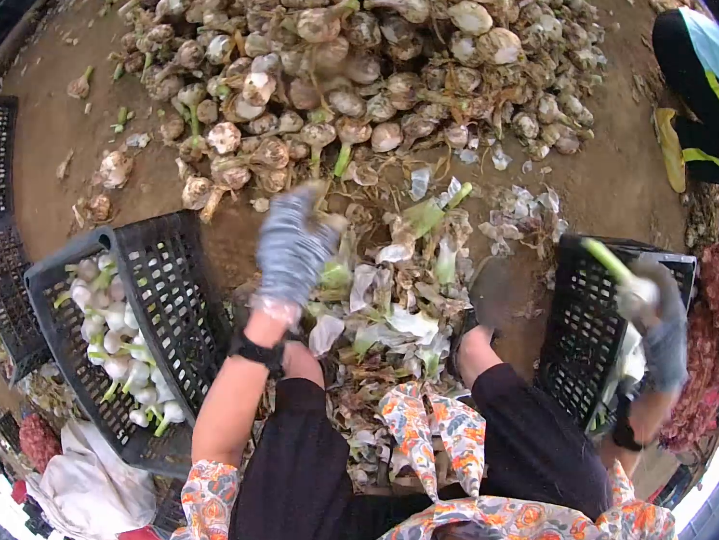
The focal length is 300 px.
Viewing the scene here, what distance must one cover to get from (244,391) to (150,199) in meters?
0.421

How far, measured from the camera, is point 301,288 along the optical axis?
29.6cm

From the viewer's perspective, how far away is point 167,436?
46.0 centimetres

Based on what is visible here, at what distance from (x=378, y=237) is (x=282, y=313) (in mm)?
262

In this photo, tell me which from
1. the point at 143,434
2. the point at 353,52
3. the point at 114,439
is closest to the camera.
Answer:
the point at 353,52

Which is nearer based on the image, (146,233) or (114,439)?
(146,233)

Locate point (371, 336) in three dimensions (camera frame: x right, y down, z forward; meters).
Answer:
(0.021, 0.118, 0.519)

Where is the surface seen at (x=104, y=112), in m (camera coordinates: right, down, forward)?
(-0.555, -0.354, 0.398)

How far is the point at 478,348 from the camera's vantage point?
0.462 meters

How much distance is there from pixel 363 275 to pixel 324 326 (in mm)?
107

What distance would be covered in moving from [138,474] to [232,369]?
924mm

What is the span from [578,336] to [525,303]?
14.0cm

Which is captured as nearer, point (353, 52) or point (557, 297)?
point (353, 52)

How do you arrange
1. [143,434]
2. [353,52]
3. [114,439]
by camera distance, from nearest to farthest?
[353,52]
[114,439]
[143,434]

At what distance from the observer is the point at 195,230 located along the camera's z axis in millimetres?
448

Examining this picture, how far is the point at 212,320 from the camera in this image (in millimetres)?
491

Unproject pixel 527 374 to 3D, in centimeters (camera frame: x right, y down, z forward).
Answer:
(40.2, 24.4, 58.6)

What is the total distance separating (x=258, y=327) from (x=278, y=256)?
7.7 centimetres

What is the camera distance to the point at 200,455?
255 mm

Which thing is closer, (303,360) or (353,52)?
(353,52)

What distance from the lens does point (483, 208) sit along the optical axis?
1.635 feet

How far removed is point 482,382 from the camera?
0.424 metres

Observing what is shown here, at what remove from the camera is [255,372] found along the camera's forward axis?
0.296 metres
